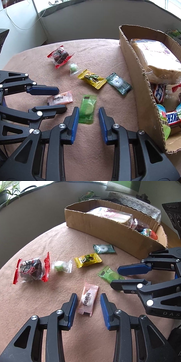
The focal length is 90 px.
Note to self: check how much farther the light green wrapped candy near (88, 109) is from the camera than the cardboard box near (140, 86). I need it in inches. approximately 1.4 inches
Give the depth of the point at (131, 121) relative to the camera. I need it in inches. approximately 4.3 inches
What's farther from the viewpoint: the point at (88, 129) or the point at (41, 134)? the point at (88, 129)
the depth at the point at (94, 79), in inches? approximately 5.9 inches
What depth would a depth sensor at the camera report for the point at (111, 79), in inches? approximately 5.9 inches
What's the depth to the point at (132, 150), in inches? approximately 3.4 inches
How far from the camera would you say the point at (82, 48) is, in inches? approximately 8.7 inches
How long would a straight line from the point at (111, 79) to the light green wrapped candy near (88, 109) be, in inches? approximately 2.7 inches
